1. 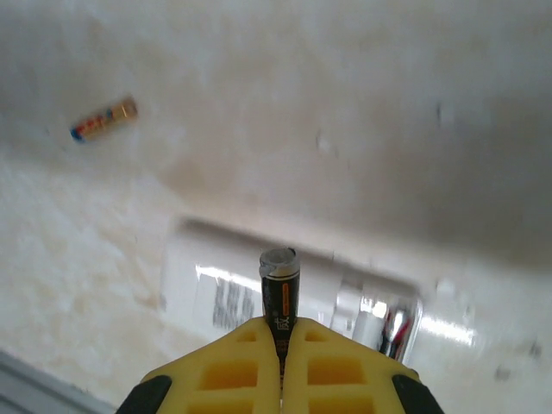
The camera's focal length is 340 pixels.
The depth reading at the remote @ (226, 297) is 16 centimetres.
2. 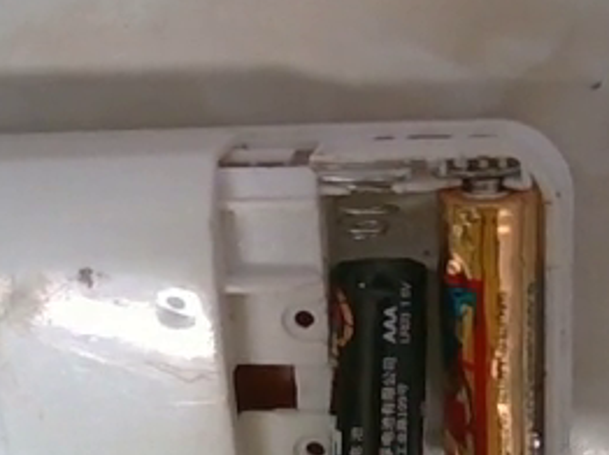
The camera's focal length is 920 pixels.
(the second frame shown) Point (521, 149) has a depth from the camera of 9 centimetres.
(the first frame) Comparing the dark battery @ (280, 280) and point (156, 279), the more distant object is point (156, 279).
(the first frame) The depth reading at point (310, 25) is 15 centimetres.
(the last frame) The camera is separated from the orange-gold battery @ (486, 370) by 9 centimetres.
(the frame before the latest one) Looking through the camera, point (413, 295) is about 15 centimetres away.
